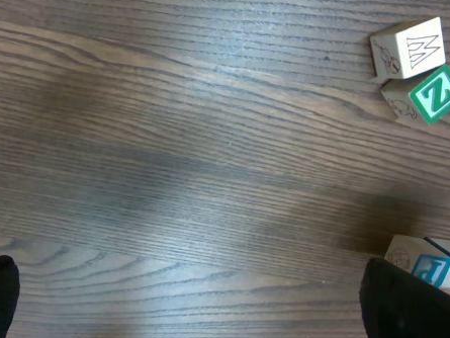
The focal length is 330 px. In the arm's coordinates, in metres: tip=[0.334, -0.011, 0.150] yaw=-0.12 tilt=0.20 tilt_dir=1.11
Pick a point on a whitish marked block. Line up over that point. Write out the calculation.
Whitish marked block: at (408, 46)
Where the gripper would land: (169, 148)
Error right in the picture ≈ 0.150 m
Error up in the picture ≈ 0.075 m
Picture right, in the arm's axes = (cos(yaw), sin(yaw)) = (cos(-0.12), sin(-0.12)) = (0.993, -0.120)
Picture up, in the arm's axes = (-sin(yaw), cos(yaw)) = (0.120, 0.993)
Move = error right * picture right + error up * picture up = 0.150 * (0.993, -0.120) + 0.075 * (0.120, 0.993) = (0.158, 0.056) m
Goal = tip + move = (0.334, -0.011) + (0.158, 0.056) = (0.492, 0.045) m
Length of the move = sqrt(0.158^2 + 0.056^2) = 0.168 m
Lined up before the move (within 0.02 m)? 0.168 >= 0.02, so no
